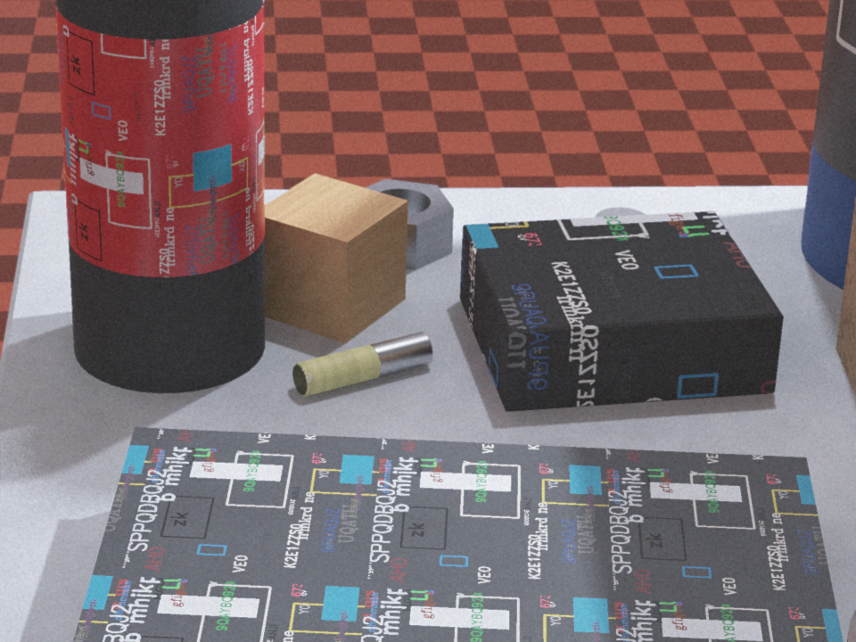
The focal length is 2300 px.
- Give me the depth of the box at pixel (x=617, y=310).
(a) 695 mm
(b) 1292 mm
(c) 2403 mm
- a
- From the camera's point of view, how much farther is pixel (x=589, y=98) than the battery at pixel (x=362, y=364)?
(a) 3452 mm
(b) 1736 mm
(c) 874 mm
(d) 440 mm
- b
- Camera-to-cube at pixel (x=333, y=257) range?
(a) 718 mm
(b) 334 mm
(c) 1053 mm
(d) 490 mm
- a
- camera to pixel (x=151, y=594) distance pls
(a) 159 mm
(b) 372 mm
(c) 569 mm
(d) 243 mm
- c
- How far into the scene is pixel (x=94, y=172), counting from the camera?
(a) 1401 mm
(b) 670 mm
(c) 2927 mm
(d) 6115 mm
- b
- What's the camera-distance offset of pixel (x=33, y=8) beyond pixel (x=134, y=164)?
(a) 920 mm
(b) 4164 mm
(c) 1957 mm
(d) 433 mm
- c
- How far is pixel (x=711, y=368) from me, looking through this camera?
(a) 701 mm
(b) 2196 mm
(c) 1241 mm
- a
